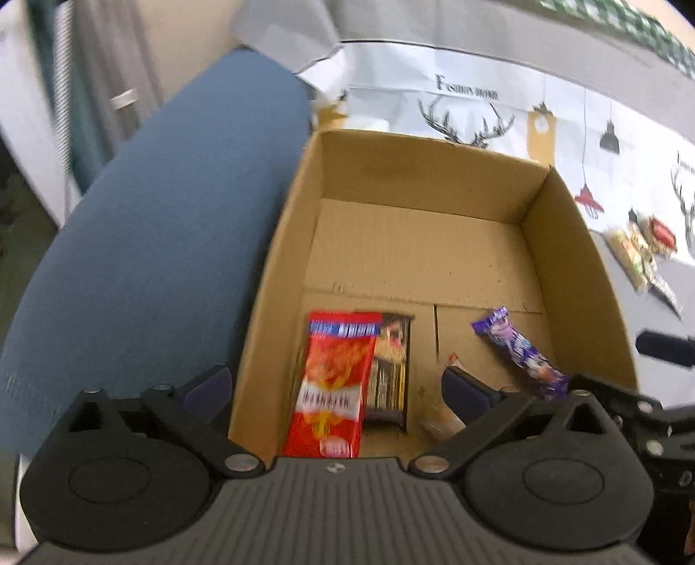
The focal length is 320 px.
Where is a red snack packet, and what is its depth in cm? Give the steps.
Location: (332, 385)
Edges: (302, 379), (367, 391)
Size in the image = √((367 - 302)² + (391 - 379)²) = 66 px
Physical size ≈ 5.3 cm
Depth = focal length · physical size / size in the image = 320 · 5.3 / 66 = 25.7 cm
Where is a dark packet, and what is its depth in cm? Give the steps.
Location: (391, 374)
Edges: (370, 369), (407, 372)
Size in the image = √((407 - 370)² + (372 - 369)²) = 37 px
Physical size ≈ 3.1 cm
Depth = focal length · physical size / size in the image = 320 · 3.1 / 37 = 26.8 cm
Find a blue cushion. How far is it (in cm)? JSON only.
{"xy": [152, 226], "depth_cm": 19.8}
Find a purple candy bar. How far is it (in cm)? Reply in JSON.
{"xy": [517, 352], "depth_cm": 26.1}
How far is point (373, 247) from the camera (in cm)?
35.0
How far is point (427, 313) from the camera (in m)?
0.311
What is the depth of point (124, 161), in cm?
22.9
